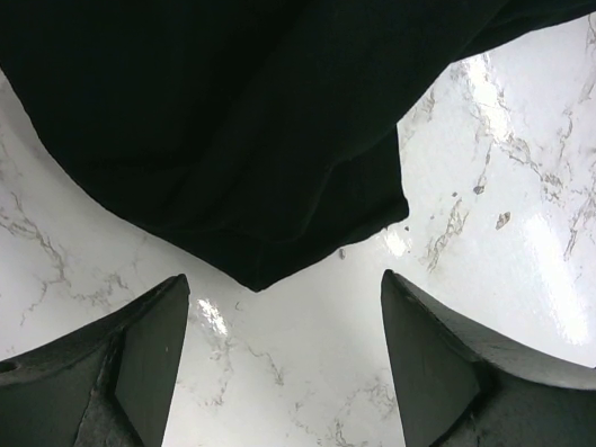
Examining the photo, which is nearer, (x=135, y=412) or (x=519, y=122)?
(x=135, y=412)

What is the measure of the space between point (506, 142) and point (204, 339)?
0.588 feet

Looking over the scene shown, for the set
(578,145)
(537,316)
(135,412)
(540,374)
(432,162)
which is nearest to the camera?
(540,374)

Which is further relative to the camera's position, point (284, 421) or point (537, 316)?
point (537, 316)

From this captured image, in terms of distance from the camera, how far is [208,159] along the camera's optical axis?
169mm

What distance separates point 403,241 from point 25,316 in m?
0.174

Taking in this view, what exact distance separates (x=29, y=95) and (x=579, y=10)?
239mm

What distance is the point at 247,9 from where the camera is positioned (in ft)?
0.546

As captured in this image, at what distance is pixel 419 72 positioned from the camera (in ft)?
0.588

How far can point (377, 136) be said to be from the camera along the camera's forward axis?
181mm

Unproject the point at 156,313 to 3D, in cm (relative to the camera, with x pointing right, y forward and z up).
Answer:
(-3.7, 11.2, -2.3)

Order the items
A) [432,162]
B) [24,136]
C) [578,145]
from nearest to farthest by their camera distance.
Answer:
1. [24,136]
2. [432,162]
3. [578,145]

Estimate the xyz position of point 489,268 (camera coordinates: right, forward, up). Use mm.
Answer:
(105, 244, -25)

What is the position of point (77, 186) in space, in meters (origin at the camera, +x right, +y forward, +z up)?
(-0.087, 0.171, 0.015)

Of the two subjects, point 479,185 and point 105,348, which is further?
point 479,185

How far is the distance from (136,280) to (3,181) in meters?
0.063

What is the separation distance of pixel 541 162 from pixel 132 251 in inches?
8.32

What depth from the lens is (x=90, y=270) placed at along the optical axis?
180mm

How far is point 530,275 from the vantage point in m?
0.254

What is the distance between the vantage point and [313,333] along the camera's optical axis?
0.220 meters

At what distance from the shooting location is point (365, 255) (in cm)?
21.8

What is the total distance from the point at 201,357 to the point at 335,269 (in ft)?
0.248

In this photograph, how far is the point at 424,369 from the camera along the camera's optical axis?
0.339 ft
